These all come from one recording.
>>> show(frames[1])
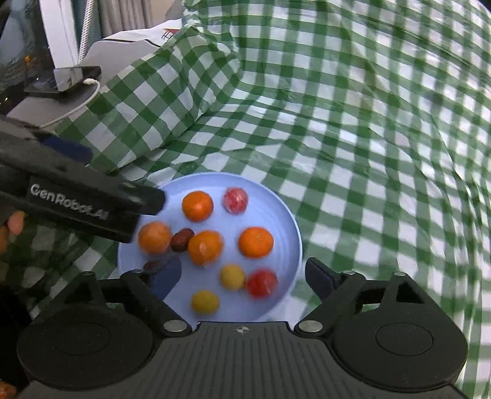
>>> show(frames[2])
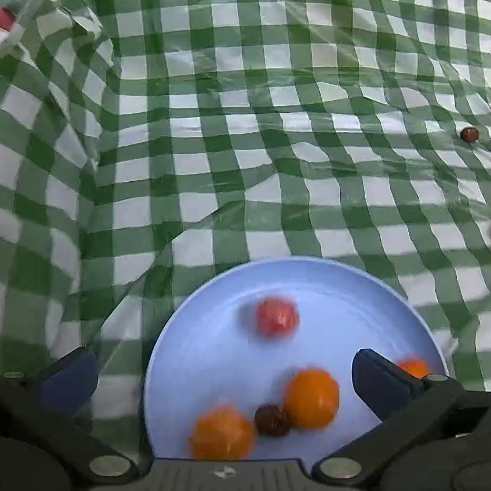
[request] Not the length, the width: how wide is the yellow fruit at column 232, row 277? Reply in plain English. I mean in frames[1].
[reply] I'd estimate 0.026 m.
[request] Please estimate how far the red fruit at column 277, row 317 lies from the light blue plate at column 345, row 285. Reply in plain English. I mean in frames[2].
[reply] The distance is about 0.060 m.
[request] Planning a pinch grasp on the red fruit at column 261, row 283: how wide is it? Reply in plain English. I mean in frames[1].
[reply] About 0.032 m across.
